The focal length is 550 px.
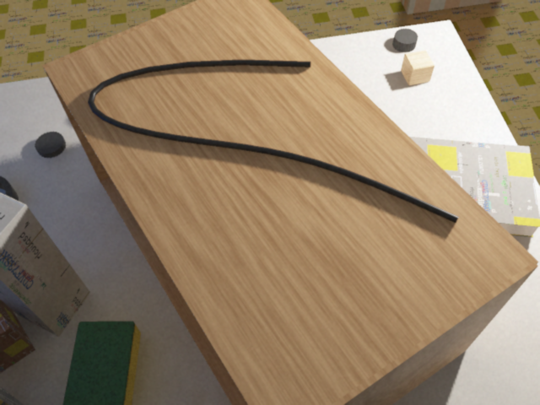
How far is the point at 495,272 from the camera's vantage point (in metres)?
0.499

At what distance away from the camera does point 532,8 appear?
2395 millimetres

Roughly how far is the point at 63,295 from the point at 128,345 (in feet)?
0.353

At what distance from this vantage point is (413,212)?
21.07 inches

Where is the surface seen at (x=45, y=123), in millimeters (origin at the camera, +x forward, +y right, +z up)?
(930, -379, 133)

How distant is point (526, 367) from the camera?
0.689 m

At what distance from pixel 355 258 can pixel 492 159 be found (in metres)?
0.423

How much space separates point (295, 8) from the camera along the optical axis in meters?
2.433

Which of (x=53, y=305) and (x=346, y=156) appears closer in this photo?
(x=346, y=156)

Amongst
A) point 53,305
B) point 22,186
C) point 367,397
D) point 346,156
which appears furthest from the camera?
point 22,186

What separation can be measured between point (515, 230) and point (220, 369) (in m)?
0.453

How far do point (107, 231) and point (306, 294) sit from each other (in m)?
0.422

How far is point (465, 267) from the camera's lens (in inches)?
19.75

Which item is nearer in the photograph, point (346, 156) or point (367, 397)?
point (367, 397)

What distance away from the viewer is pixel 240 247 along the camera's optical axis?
0.519 meters

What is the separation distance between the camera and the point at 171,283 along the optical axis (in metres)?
0.758

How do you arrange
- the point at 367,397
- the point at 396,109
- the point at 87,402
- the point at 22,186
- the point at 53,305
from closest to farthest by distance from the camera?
the point at 367,397 → the point at 87,402 → the point at 53,305 → the point at 22,186 → the point at 396,109

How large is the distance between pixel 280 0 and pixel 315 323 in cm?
223.1

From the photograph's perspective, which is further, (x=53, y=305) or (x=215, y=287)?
(x=53, y=305)

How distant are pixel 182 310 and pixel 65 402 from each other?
177 millimetres

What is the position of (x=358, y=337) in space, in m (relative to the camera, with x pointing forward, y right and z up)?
(0.469, 0.075, -0.114)

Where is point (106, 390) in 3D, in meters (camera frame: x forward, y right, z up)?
(0.647, -0.191, -0.220)

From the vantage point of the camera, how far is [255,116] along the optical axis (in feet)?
1.994
